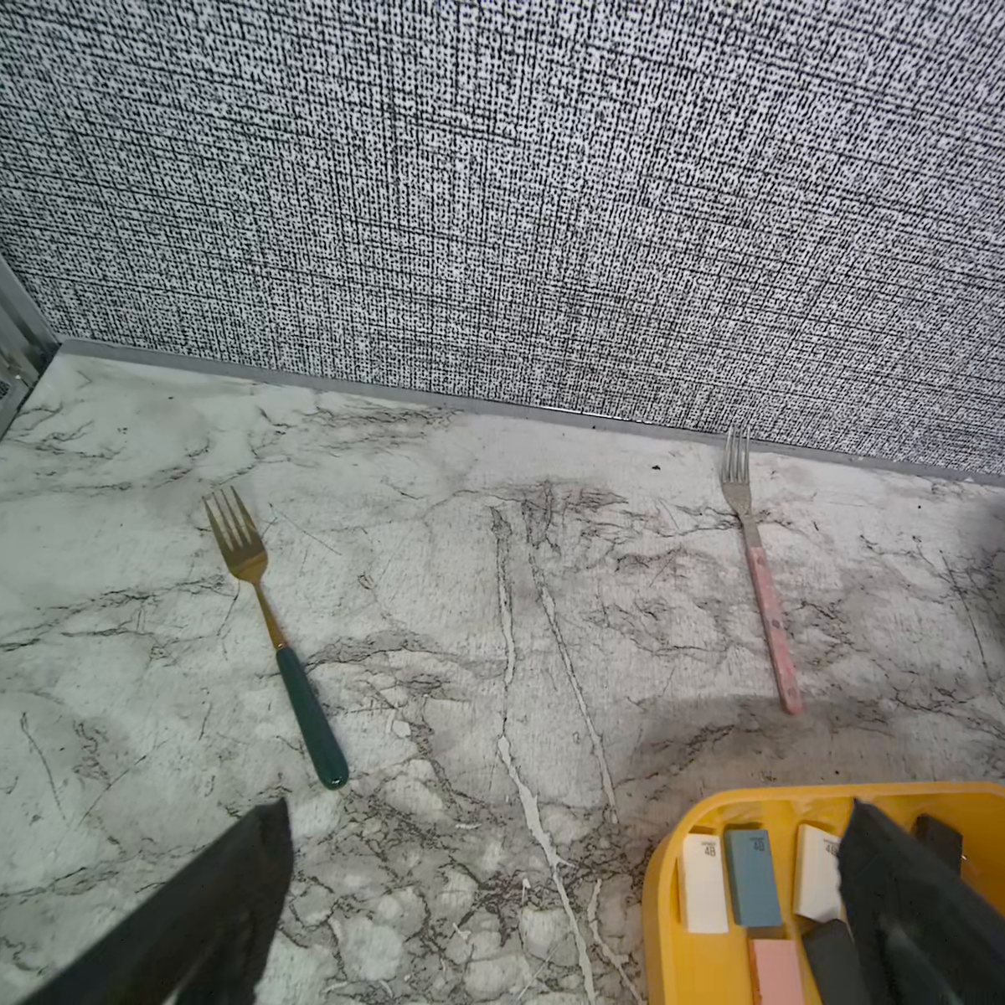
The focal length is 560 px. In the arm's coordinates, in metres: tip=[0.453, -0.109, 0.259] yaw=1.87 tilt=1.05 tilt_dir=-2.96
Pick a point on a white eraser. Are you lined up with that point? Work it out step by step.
White eraser: at (816, 902)
Going straight down, the gripper lands at: (461, 873)
Gap right in the image: about 0.036 m
Gap up in the image: about -0.010 m
Image right, in the arm's axes = (cos(yaw), sin(yaw)) = (cos(1.87), sin(1.87)) = (-0.295, 0.956)
Image up, in the arm's axes = (-sin(yaw), cos(yaw)) = (-0.956, -0.295)
Move = gap right * image right + gap up * image up = 0.036 * (-0.295, 0.956) + (-0.010) * (-0.956, -0.295) = (-0.001, 0.037) m
New position = tip + move = (0.453, -0.109) + (-0.001, 0.037) = (0.452, -0.072) m
Length of the move = sqrt((-0.001)^2 + 0.037^2) = 0.037 m
Lined up (within 0.02 m)? 0.037 >= 0.02, so no
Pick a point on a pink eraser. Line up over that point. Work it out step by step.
Pink eraser: at (778, 975)
Going straight down, the gripper lands at: (461, 873)
Gap right in the image: about 0.166 m
Gap up in the image: about -0.043 m
Image right, in the arm's axes = (cos(yaw), sin(yaw)) = (cos(1.87), sin(1.87)) = (-0.295, 0.956)
Image up, in the arm's axes = (-sin(yaw), cos(yaw)) = (-0.956, -0.295)
Move = gap right * image right + gap up * image up = 0.166 * (-0.295, 0.956) + (-0.043) * (-0.956, -0.295) = (-0.008, 0.171) m
New position = tip + move = (0.453, -0.109) + (-0.008, 0.171) = (0.445, 0.062) m
Length of the move = sqrt((-0.008)^2 + 0.171^2) = 0.171 m
Already lined up (within 0.02 m)? 0.171 >= 0.02, so no
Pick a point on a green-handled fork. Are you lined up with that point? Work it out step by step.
Green-handled fork: at (236, 532)
Going straight down, the gripper lands at: (461, 873)
Gap right in the image: about -0.159 m
Gap up in the image: about 0.177 m
Image right, in the arm's axes = (cos(yaw), sin(yaw)) = (cos(1.87), sin(1.87)) = (-0.295, 0.956)
Image up, in the arm's axes = (-sin(yaw), cos(yaw)) = (-0.956, -0.295)
Move = gap right * image right + gap up * image up = -0.159 * (-0.295, 0.956) + 0.177 * (-0.956, -0.295) = (-0.122, -0.204) m
New position = tip + move = (0.453, -0.109) + (-0.122, -0.204) = (0.331, -0.313) m
Length of the move = sqrt((-0.122)^2 + (-0.204)^2) = 0.238 m
Lined up (within 0.02 m)? 0.238 >= 0.02, so no
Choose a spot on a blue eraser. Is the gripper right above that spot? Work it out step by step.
Blue eraser: at (755, 902)
Going straight down, the gripper lands at: (461, 873)
Gap right in the image: about 0.156 m
Gap up in the image: about -0.013 m
Image right, in the arm's axes = (cos(yaw), sin(yaw)) = (cos(1.87), sin(1.87)) = (-0.295, 0.956)
Image up, in the arm's axes = (-sin(yaw), cos(yaw)) = (-0.956, -0.295)
Move = gap right * image right + gap up * image up = 0.156 * (-0.295, 0.956) + (-0.013) * (-0.956, -0.295) = (-0.034, 0.153) m
New position = tip + move = (0.453, -0.109) + (-0.034, 0.153) = (0.419, 0.044) m
Length of the move = sqrt((-0.034)^2 + 0.153^2) = 0.157 m
Lined up (within 0.02 m)? 0.157 >= 0.02, so no
